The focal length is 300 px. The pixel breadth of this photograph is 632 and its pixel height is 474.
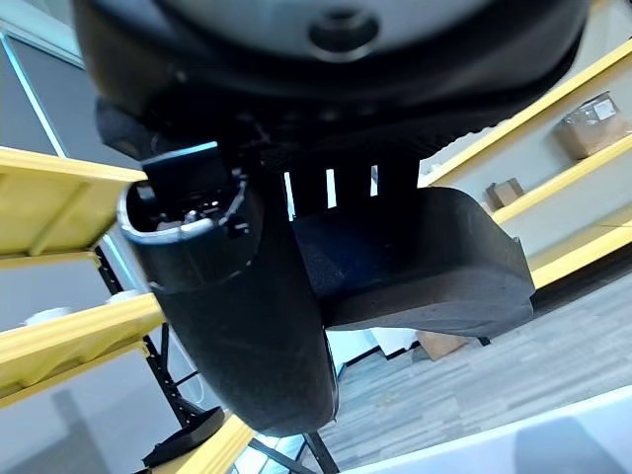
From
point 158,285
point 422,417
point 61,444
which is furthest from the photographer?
point 422,417

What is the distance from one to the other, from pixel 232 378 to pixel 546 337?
5.473ft

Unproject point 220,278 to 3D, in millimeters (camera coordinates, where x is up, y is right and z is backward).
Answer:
(-8, -21, -66)

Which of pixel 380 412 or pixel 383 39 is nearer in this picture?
pixel 383 39

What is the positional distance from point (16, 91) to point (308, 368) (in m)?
1.861

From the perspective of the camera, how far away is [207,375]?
0.268ft

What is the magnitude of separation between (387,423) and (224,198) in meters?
1.650

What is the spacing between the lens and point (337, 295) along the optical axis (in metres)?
0.091

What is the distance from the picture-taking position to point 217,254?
0.205 feet

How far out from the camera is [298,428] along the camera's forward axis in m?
0.092

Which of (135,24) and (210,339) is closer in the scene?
(135,24)

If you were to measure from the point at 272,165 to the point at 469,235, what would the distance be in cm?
7.6

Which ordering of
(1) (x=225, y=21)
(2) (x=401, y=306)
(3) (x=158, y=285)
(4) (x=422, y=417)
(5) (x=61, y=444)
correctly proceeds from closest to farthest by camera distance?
(1) (x=225, y=21)
(3) (x=158, y=285)
(2) (x=401, y=306)
(5) (x=61, y=444)
(4) (x=422, y=417)

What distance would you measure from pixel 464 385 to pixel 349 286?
1.552m

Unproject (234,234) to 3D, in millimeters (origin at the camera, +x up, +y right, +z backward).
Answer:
(2, -16, -61)

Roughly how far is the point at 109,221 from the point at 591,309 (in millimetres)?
1887

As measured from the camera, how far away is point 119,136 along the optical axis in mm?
62

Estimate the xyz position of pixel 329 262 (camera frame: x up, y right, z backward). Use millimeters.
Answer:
(-6, 5, -98)

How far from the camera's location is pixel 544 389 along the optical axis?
1.050 m

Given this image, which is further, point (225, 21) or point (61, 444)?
point (61, 444)

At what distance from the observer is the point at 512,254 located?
0.119 m

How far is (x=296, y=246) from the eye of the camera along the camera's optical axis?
3.04 inches

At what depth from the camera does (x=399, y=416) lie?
4.624 feet
